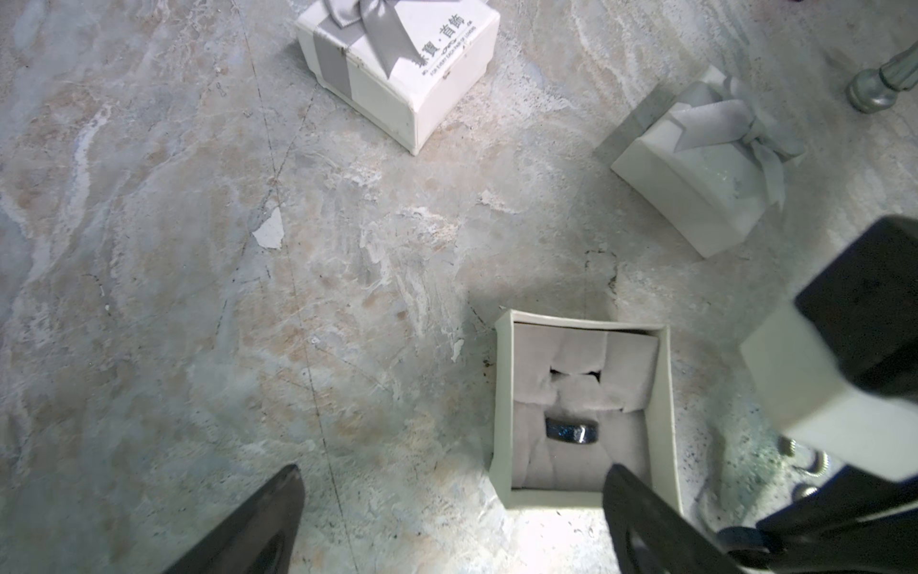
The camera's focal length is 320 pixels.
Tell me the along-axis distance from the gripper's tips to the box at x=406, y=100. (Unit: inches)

4.4 in

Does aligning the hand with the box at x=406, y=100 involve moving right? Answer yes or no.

no

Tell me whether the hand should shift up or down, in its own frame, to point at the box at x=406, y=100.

up

